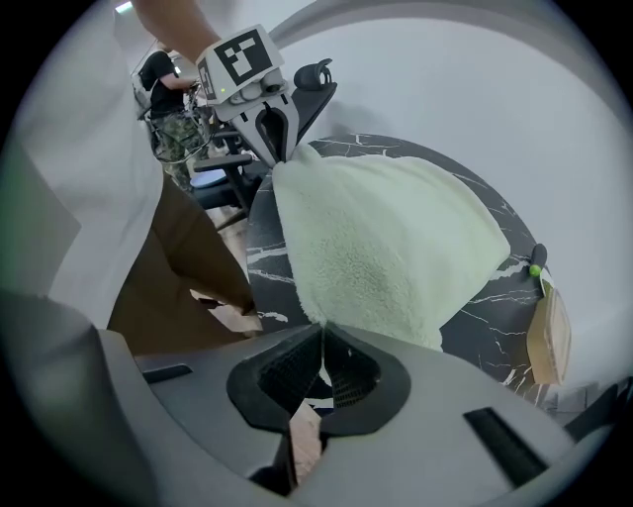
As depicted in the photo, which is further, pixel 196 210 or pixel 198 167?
pixel 198 167

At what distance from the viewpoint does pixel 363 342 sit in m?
0.077

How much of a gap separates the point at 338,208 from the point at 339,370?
143mm

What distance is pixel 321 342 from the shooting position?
99 mm

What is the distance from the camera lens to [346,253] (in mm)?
136

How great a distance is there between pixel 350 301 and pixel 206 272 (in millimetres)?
369

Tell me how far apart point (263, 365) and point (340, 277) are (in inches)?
3.63

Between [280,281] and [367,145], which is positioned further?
[367,145]

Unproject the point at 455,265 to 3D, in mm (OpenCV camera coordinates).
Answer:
(160, 18, 143)

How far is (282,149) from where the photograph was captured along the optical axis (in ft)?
0.661

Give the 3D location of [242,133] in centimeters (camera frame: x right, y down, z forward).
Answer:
(-10.7, -16.0, 15.6)

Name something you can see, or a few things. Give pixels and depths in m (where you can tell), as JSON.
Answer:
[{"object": "towel", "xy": [386, 249]}, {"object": "fleece", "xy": [340, 302], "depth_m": 0.124}]

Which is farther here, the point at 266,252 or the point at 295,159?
the point at 295,159

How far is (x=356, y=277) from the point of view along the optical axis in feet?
0.426

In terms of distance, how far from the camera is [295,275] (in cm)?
13.7

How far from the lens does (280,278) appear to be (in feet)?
0.443

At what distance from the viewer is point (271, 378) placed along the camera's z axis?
55mm

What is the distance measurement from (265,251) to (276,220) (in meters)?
0.046
